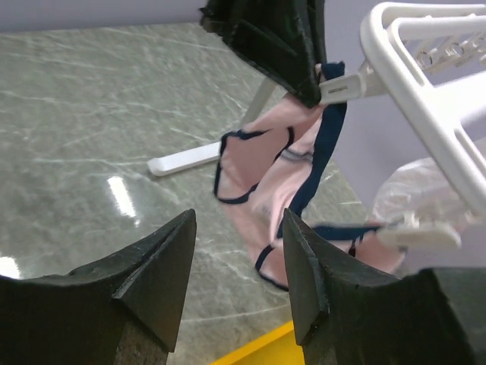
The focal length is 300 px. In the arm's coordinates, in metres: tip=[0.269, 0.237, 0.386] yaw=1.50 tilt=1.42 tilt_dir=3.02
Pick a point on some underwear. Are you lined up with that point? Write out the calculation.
Underwear: at (269, 178)
Going straight down, the gripper lands at: (168, 310)
Offset right in the image ≈ 0.041 m
Offset up in the image ≈ 0.063 m
Image right, in the arm's axes = (cos(yaw), sin(yaw)) = (cos(1.50), sin(1.50)) = (0.071, 0.997)
Image up, in the arm's axes = (-sin(yaw), cos(yaw)) = (-0.997, 0.071)
Move = offset right · image right + offset up · image up = 0.041 · (0.071, 0.997) + 0.063 · (-0.997, 0.071) = (-0.060, 0.045) m
Target = tip + move = (0.269, 0.237) + (-0.060, 0.045) = (0.209, 0.282) m
Distance to move = √((-0.060)² + 0.045²) = 0.075 m
Lined up (within 0.02 m)? 0.075 ≥ 0.02, so no
